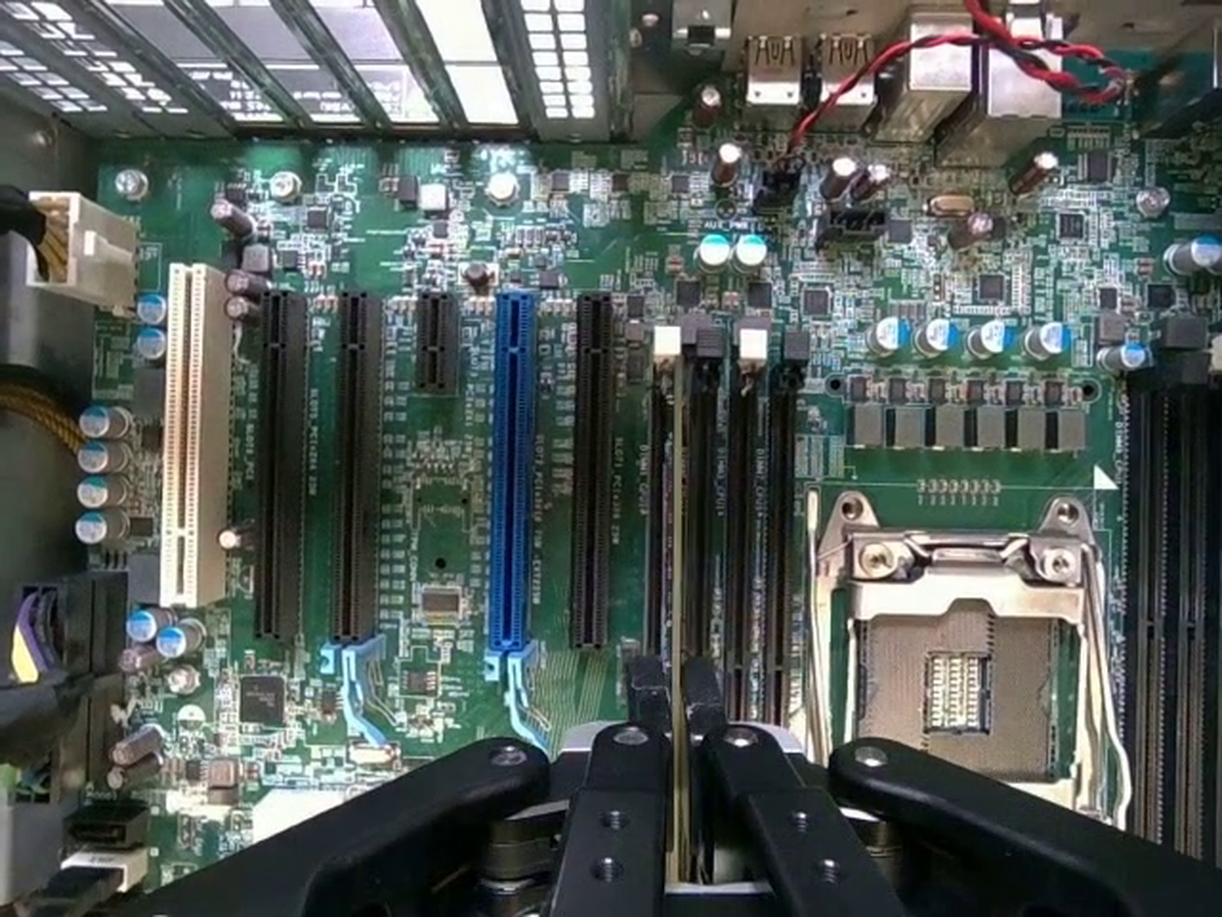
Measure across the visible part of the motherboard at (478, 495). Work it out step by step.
True size ≈ 26.9 cm
Edges: (86, 515), (1125, 463)
Apparent size = √((1125 - 86)² + (515 - 463)²) = 1040 px
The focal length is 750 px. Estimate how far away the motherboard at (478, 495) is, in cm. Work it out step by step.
Distance = focal length · true size / apparent size = 750 · 26.9 / 1040 = 19.4 cm
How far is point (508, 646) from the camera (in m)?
0.19
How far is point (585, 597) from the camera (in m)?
0.19
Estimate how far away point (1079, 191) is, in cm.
19.6
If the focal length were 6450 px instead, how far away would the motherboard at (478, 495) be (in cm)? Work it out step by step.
Distance = focal length · true size / apparent size = 6450 · 26.9 / 1040 = 166.8 cm
